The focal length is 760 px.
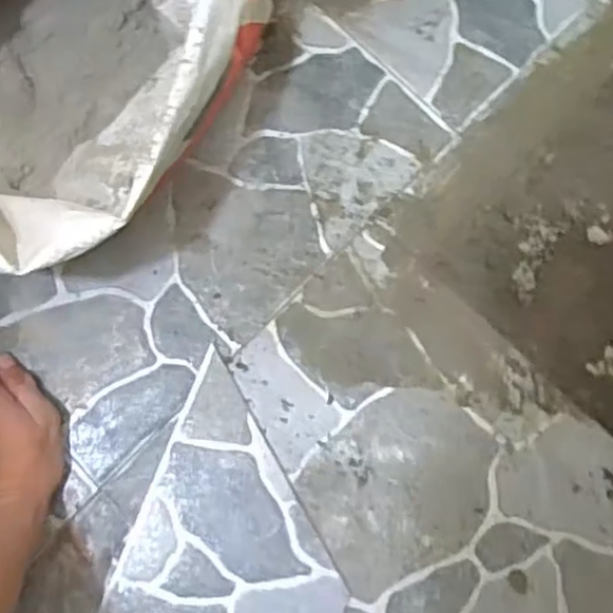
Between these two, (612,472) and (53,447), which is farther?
(612,472)

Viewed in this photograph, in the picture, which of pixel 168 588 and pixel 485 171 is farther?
pixel 485 171

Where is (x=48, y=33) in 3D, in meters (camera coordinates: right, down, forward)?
(-0.211, -0.224, 0.581)

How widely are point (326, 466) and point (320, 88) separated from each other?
0.980ft

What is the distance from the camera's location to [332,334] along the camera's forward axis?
0.59 metres

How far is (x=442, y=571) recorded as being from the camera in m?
0.57

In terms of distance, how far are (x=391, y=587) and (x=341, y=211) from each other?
27.6 centimetres

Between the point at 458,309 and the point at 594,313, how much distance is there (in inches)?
4.10

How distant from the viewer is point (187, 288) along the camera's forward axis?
0.58m

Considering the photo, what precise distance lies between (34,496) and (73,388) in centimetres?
8.6

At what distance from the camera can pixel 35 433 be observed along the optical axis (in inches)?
20.82

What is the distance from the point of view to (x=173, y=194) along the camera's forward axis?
1.940 ft

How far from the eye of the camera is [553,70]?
63.9 cm

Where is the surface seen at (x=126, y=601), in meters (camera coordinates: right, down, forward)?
(-0.128, 0.204, 0.540)

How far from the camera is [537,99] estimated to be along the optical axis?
635mm

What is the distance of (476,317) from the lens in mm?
603

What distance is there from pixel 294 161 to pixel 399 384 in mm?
191

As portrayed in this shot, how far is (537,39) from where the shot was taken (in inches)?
25.28

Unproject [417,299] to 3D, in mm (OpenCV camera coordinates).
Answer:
(83, -8, 603)

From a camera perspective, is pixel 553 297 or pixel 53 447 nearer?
pixel 53 447
